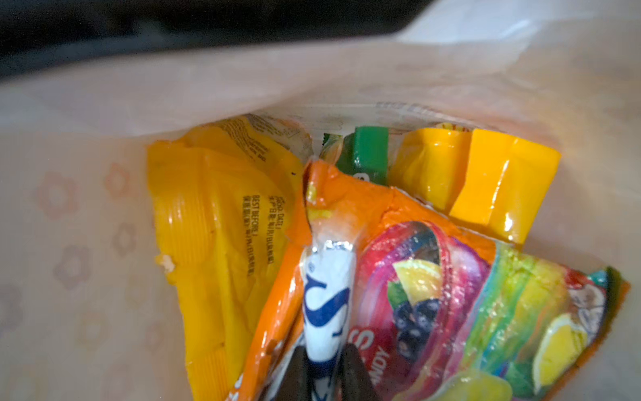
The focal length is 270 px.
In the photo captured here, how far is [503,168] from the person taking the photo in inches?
4.01

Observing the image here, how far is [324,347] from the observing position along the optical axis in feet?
0.26

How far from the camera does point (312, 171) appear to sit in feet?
0.28

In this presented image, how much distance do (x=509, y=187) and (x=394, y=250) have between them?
53mm

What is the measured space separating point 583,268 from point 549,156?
0.05m

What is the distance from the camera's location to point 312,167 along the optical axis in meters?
0.09

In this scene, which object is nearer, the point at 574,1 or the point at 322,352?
the point at 574,1

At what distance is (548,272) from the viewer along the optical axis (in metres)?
0.09

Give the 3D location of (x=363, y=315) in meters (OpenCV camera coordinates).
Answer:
(0.015, 0.037, 0.092)

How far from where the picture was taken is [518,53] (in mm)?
62

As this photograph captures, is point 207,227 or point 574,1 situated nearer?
point 574,1

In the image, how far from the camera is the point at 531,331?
0.09 metres

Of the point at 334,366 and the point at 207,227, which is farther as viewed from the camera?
the point at 207,227

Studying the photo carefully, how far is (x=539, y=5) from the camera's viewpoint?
1.99 inches

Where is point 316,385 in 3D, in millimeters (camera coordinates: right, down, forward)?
(-1, 53, 81)

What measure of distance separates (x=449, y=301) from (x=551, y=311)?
0.03 m
